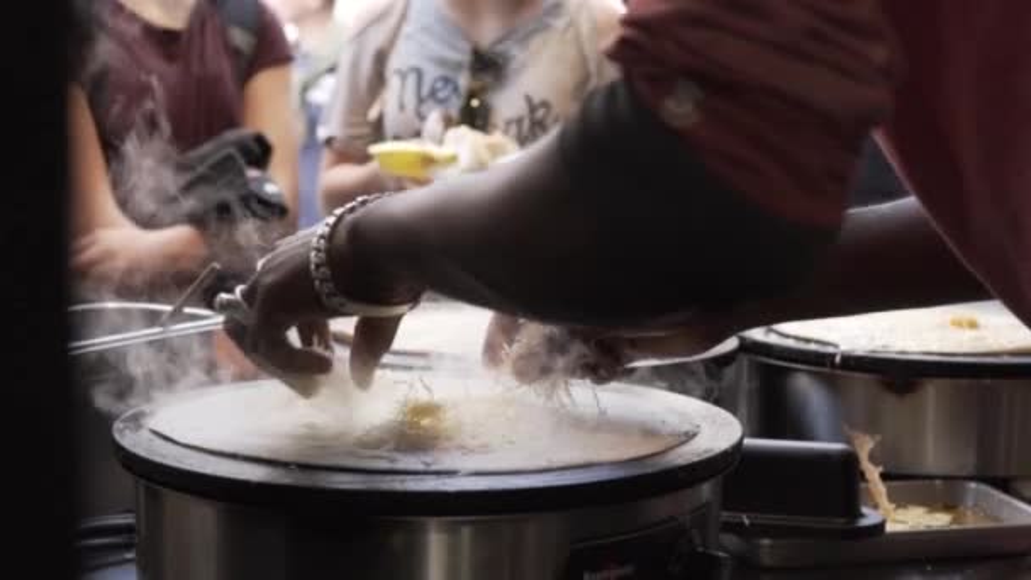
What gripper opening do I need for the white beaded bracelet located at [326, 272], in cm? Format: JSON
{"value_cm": 6.7}
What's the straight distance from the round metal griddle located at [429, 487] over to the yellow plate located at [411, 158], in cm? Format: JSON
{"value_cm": 112.7}
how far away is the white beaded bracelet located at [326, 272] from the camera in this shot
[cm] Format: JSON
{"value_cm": 127.3}
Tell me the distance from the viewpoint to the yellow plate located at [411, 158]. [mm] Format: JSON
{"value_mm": 2380}
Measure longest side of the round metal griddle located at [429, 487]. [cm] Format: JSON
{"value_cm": 39.0}
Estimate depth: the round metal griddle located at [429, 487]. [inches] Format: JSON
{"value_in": 50.9}
